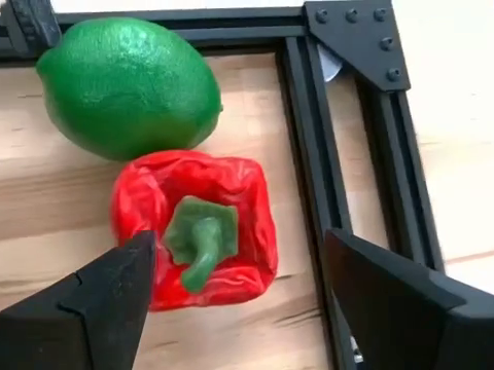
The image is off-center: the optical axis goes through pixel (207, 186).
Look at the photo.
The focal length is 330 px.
### Estimate the position of the red pepper with respect to the gripper's fingertips: three numbers x, y, z in cm, camera axes x right, y down, z forward.
-2.8, -2.2, 2.3

